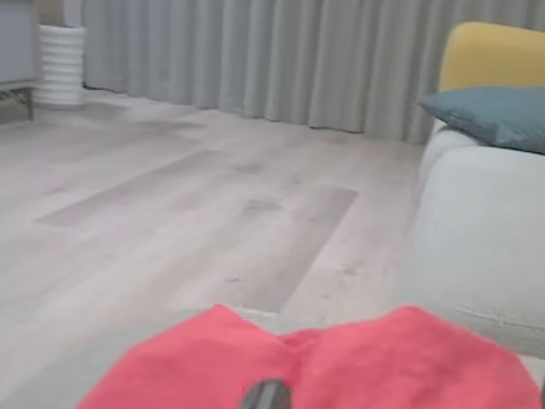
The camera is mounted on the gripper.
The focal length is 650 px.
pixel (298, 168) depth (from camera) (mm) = 2771
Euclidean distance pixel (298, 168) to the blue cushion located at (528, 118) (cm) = 123.5
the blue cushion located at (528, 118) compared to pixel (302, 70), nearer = blue cushion located at (528, 118)
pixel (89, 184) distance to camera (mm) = 2247
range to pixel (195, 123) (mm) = 3523
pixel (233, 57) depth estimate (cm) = 394.9
